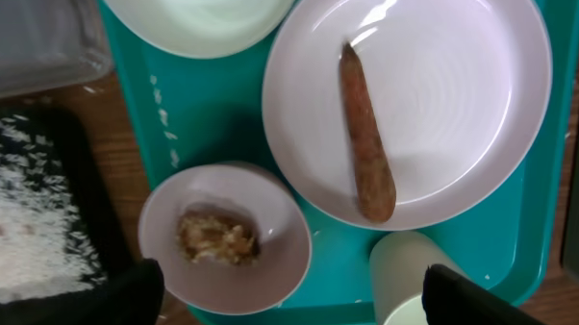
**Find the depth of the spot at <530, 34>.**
approx. 19.5 centimetres

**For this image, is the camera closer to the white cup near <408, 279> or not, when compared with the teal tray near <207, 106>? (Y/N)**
Y

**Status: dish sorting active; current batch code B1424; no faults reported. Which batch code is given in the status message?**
The batch code is B1424.

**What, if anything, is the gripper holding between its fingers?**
Nothing

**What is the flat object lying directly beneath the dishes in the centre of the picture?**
A teal tray

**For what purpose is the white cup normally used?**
It is normally used for holding beverages.

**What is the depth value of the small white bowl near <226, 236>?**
approx. 24.5 centimetres

